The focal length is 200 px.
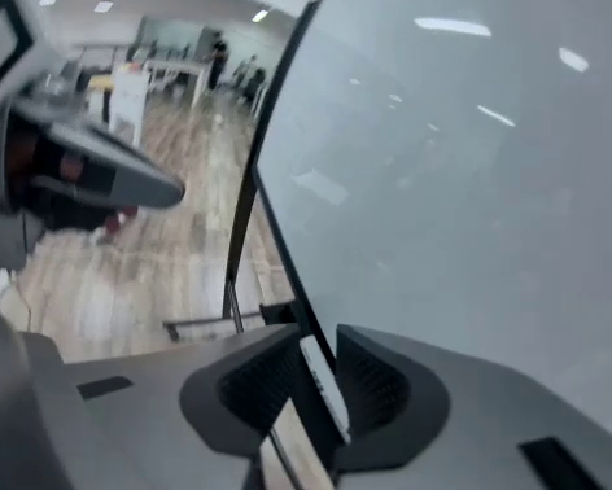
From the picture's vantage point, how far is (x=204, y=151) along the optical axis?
1.991 metres

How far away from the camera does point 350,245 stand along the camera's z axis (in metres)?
0.151

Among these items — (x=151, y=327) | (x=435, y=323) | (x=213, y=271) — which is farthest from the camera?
(x=213, y=271)

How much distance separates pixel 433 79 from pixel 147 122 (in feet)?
11.053

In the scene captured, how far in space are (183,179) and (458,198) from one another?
6.366ft

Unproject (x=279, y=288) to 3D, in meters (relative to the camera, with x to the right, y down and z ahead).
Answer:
(-0.164, 0.268, 1.198)

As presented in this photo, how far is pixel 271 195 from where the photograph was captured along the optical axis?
11.50 inches

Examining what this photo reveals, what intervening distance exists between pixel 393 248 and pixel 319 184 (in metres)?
0.102

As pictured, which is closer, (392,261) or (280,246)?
(392,261)

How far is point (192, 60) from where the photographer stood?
2.785 meters

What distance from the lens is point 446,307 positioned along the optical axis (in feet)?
0.287

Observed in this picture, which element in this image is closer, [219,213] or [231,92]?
[219,213]

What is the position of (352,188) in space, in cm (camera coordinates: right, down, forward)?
(3.6, -4.4, 14.7)

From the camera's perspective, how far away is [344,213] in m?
0.156

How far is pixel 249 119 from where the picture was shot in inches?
130.53

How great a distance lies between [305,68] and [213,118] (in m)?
3.641

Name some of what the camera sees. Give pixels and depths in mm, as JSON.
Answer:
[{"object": "big white whiteboard", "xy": [482, 157], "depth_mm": 67}]

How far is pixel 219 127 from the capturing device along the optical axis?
103.66 inches
